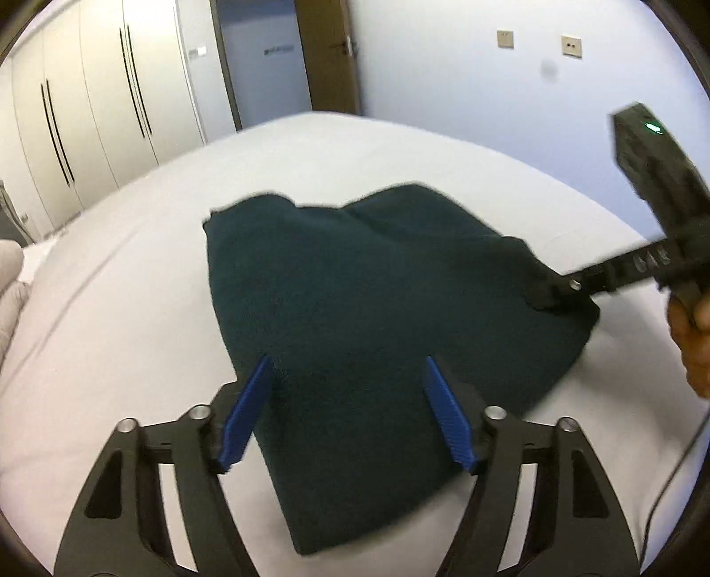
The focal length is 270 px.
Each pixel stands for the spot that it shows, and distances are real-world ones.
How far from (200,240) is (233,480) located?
35.2cm

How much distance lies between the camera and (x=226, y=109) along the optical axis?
6.145 feet

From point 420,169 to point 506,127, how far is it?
120.6cm

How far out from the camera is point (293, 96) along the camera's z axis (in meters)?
2.444

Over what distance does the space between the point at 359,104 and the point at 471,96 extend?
1.281 metres

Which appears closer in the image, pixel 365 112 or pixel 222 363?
pixel 222 363

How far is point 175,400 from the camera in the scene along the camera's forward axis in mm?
189

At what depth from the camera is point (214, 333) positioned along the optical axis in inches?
9.47

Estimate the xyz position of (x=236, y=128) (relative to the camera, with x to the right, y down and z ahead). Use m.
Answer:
(-1.061, -1.548, 2.096)

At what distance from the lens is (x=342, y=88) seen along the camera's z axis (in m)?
2.103

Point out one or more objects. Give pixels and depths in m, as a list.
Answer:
- white bed (132, 310): 0.281 m

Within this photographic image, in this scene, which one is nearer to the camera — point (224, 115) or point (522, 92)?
point (522, 92)

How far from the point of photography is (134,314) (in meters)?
0.277

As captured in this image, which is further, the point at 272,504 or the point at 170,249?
the point at 170,249

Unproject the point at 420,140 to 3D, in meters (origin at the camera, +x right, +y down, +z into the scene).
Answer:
(0.181, -0.392, 0.615)

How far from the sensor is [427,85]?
56.56 inches

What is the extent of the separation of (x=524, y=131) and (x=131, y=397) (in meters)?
1.716

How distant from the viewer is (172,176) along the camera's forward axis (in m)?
0.793
